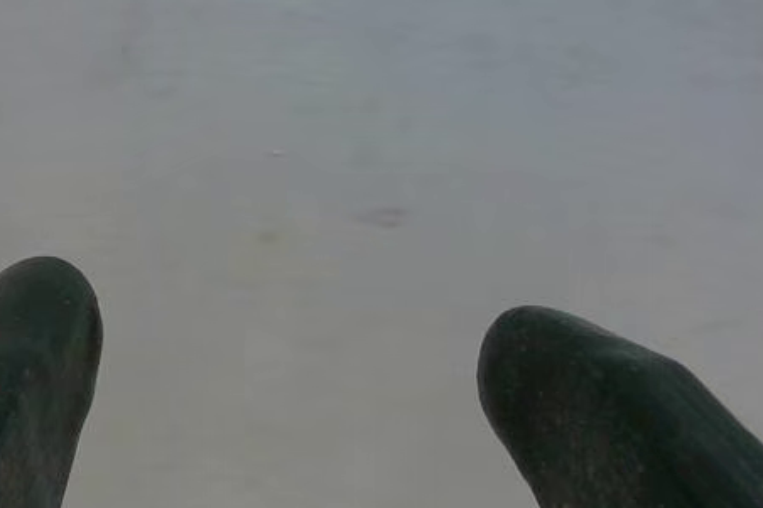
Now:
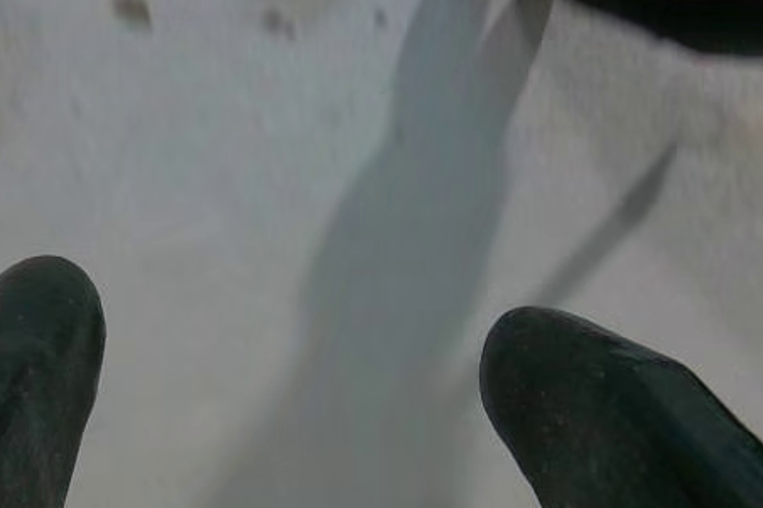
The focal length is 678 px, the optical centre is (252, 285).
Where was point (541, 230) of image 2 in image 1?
[684, 91]
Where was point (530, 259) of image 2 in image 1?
[673, 109]
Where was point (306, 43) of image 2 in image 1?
out of view
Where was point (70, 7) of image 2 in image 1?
out of view
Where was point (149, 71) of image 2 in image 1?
out of view
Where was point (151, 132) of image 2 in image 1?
out of view
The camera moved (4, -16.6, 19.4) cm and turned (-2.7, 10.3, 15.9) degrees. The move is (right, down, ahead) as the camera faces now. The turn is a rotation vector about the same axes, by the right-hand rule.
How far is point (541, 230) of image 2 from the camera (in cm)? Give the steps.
Match in image 1: (684, 91)
Lens distortion: small
Corrected for the turn = (684, 91) rotated by (2.7, -10.3, -15.9) degrees = (469, -14)
Shift in y = -14 - 230 = -244 px
Pixels from centre = -14 - 285 = -299 px
Depth = (focal length * move down - pixels from centre * move ahead) / shift = (678 * (-16.6) - (-299) * 19.4) / (-244) = (-11254.8 - (-5800.6)) / (-244) = -5454.2 / (-244) = 22.4 cm
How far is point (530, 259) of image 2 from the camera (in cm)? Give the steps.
Match in image 1: (673, 109)
Lens distortion: small
Corrected for the turn = (673, 109) rotated by (2.7, -10.3, -15.9) degrees = (464, 5)
Shift in y = 5 - 259 = -254 px
Pixels from centre = 5 - 285 = -280 px
Depth = (focal length * move down - pixels from centre * move ahead) / shift = (678 * (-16.6) - (-280) * 19.4) / (-254) = (-11254.8 - (-5432)) / (-254) = -5822.8 / (-254) = 22.9 cm
